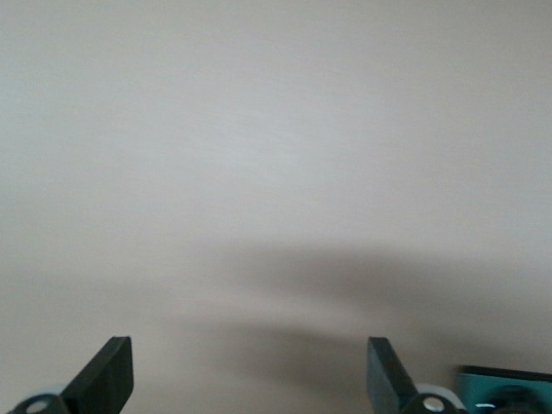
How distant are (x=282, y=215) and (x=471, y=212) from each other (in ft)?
0.420

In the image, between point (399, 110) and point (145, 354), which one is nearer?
point (399, 110)

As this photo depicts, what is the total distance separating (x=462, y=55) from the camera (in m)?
0.264

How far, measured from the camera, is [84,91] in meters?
0.293

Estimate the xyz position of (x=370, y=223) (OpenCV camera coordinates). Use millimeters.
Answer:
(66, 11, 275)

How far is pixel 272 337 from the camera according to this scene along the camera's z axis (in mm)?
286

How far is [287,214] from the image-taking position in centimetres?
28.1

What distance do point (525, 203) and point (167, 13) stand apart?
0.926 ft

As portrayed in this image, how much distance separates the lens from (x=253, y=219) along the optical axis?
284mm

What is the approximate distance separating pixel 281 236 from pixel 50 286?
18.1cm

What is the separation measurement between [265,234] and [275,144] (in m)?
0.064

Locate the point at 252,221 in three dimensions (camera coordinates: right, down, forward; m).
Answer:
(-0.016, 0.010, 0.284)

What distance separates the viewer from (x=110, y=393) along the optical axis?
0.431 feet

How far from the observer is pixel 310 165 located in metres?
0.278

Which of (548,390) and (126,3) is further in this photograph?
(126,3)

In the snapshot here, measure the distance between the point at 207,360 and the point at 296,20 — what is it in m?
0.251

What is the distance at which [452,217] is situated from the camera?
269 millimetres

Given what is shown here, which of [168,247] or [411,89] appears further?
[168,247]

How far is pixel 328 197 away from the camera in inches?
10.93

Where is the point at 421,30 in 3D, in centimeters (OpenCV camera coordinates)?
(9.9, -12.0, 26.5)

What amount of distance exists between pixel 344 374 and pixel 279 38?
24.0 centimetres
